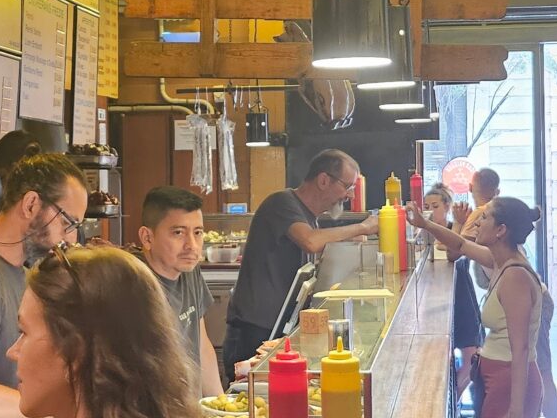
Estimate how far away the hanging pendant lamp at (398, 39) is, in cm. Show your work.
Edges: (389, 3), (389, 91)
True size: about 37.1 cm
Size in the image = 91 - 3 = 88 px
Focal length: about 1340 px
Distance = focal length * true size / size in the image = 1340 * 37.1 / 88 = 564.9 cm
